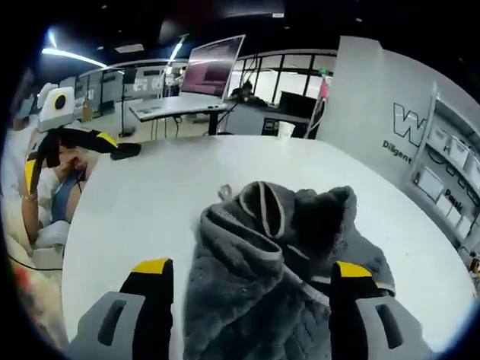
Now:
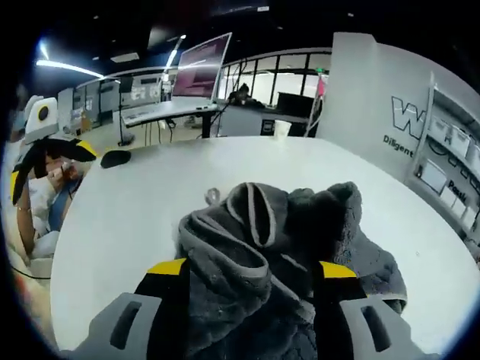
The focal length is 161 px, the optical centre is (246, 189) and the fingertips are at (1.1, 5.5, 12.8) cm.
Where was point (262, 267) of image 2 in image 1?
[278, 252]
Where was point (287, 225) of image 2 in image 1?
[293, 221]
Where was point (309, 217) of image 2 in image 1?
[313, 214]
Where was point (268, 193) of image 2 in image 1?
[278, 192]
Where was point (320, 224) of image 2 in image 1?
[322, 220]
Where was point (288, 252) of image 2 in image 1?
[294, 243]
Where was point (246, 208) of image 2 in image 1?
[259, 204]
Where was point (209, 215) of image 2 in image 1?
[225, 208]
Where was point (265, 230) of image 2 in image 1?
[276, 224]
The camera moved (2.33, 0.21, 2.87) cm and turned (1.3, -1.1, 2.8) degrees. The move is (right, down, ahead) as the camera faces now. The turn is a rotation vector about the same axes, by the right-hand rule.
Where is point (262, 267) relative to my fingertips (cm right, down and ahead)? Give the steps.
Match in image 1: (278, 252)
Lens distortion: small
Without the rotation = (278, 252) rotated by (-1.3, 1.1, -2.8) degrees = (285, 255)
Shift in x = 285 - 262 = 23 px
Pixels from centre = 285 - 246 = 39 px
Depth = (focal length × move right - pixels from centre × move ahead) / shift = (161 × 2.33 - 39 × 2.87) / 23 = (375.13 - 111.93) / 23 = 263.2 / 23 = 11.4 cm
Right of the camera ≈ 1.2 cm
Down from the camera ≈ 6.0 cm
Offset = (right, down, depth) - fingertips = (1.2, 6.0, 11.4) - (1.1, 5.5, 12.8) = (0.1, 0.5, -1.4) cm
Is that point where the fingertips would close? yes
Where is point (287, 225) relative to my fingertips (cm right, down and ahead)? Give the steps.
Match in image 1: (293, 221)
Lens distortion: too large to triangulate
Depth by eye ≈ 17.3 cm
Right of the camera ≈ 4.5 cm
Down from the camera ≈ 4.0 cm
Offset = (right, down, depth) - fingertips = (4.5, 4.0, 17.3) - (1.1, 5.5, 12.8) = (3.4, -1.5, 4.5) cm
Is that point where the fingertips would close? no
